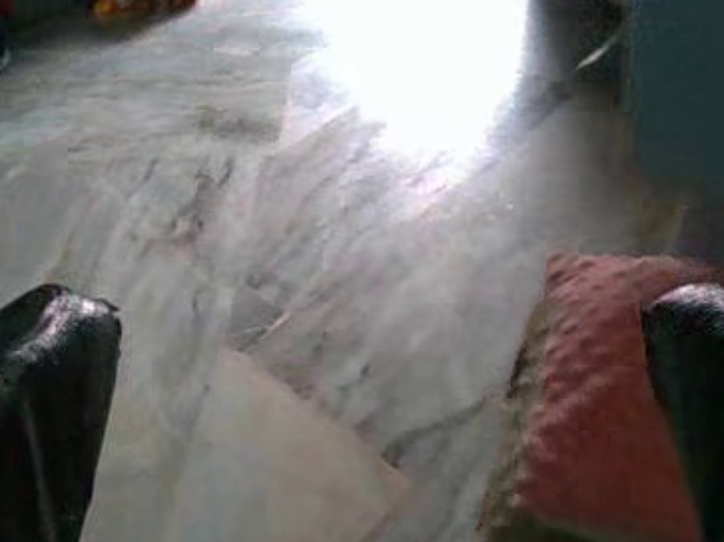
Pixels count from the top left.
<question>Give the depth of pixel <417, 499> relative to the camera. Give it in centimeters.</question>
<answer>93.4 cm.</answer>
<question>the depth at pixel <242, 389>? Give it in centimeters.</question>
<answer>105.3 cm.</answer>
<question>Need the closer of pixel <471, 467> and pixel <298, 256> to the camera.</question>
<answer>Pixel <471, 467>.</answer>
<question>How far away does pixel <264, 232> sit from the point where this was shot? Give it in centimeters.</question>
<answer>127.6 cm.</answer>
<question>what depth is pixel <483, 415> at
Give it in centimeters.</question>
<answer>101.1 cm.</answer>
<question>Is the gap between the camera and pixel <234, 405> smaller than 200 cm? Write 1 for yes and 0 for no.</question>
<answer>1</answer>
